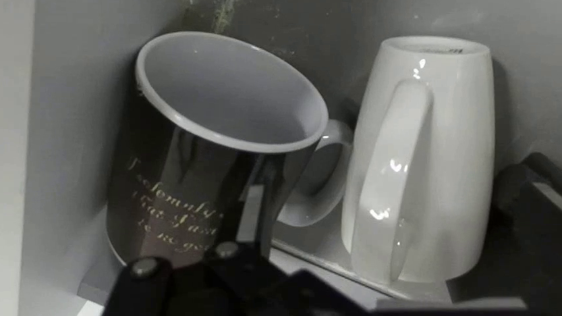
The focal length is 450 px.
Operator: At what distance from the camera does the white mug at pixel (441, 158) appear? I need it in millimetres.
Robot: 183
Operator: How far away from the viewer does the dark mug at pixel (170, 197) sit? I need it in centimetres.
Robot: 19.1
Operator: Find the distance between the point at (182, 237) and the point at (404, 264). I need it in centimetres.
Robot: 9.7
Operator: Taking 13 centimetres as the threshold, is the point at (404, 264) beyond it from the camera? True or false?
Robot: true
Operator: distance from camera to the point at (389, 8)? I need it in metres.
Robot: 0.212
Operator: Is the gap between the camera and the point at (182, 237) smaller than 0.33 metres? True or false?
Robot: true
